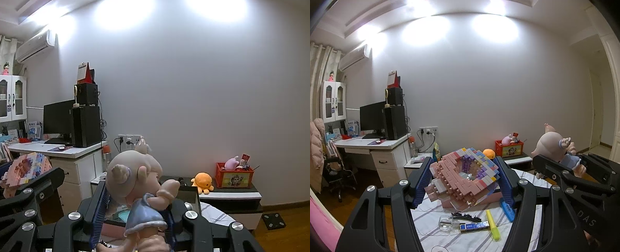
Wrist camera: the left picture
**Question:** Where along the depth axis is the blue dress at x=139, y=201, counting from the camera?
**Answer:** It's roughly 3 inches from the lens.

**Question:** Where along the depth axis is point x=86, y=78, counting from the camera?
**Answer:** It's roughly 53 inches from the lens.

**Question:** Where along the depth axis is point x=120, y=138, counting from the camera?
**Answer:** It's roughly 62 inches from the lens.

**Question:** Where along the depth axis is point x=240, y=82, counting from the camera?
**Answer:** It's roughly 52 inches from the lens.

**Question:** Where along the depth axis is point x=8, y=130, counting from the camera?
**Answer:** It's roughly 64 inches from the lens.

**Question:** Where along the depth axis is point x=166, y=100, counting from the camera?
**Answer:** It's roughly 58 inches from the lens.

